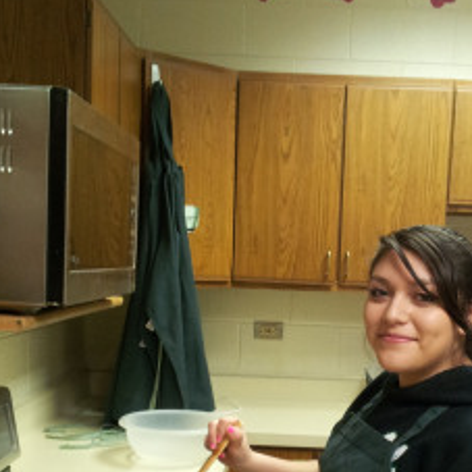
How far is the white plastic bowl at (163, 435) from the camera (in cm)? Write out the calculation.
Endpoints: (121, 418), (215, 419)
Actual size: about 25.5 cm
Apparent size = sqrt((215 - 121)^2 + (419 - 418)^2) = 94 px
Focal length: about 810 px
Depth = focal length * actual size / apparent size = 810 * 25.5 / 94 = 219.7 cm
